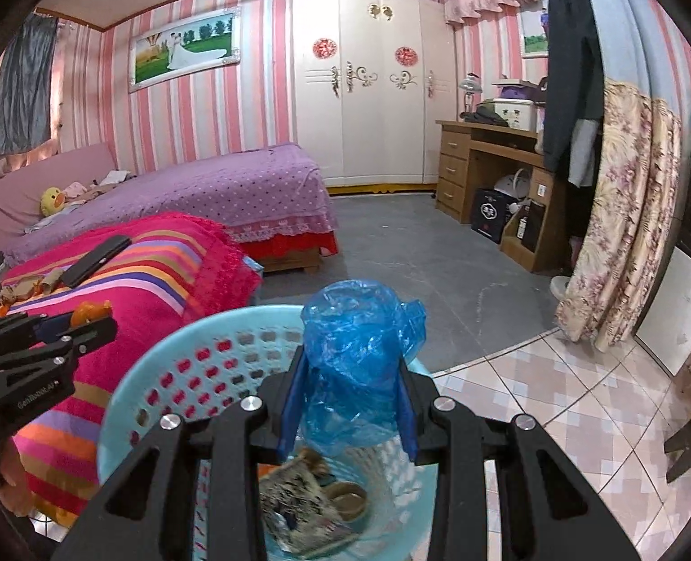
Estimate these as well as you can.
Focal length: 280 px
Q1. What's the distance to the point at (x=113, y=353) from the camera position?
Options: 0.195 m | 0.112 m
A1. 0.195 m

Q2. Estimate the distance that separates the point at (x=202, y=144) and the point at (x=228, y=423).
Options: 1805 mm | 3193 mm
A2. 3193 mm

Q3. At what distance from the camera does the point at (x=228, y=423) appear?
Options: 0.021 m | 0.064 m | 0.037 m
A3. 0.064 m

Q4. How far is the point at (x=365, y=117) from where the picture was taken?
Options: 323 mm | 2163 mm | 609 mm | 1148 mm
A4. 2163 mm

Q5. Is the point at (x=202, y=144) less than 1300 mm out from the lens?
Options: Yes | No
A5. No

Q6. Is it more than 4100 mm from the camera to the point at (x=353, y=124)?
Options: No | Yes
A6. No

